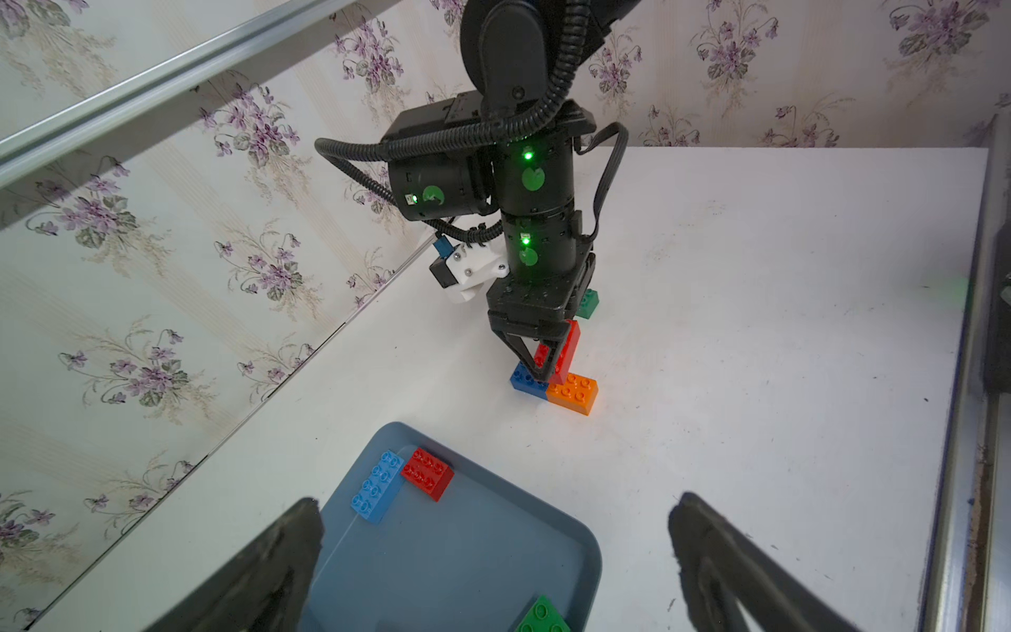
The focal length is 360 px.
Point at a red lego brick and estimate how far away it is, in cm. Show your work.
Pixel: (426, 470)
Edges: (410, 459), (446, 487)
Span in pixels = sqrt((446 - 410)**2 + (487 - 459)**2) = 46 px
Actual span ~ 5.0 cm
Depth = focal length * actual span / span in pixels = 360 * 5.0 / 46 = 39.1 cm
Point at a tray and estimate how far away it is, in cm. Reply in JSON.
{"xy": [458, 562], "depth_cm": 33.0}
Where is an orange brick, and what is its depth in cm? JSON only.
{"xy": [574, 393], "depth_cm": 38.2}
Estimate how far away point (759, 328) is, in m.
0.380
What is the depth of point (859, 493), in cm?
26.9
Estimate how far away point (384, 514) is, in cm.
38.4
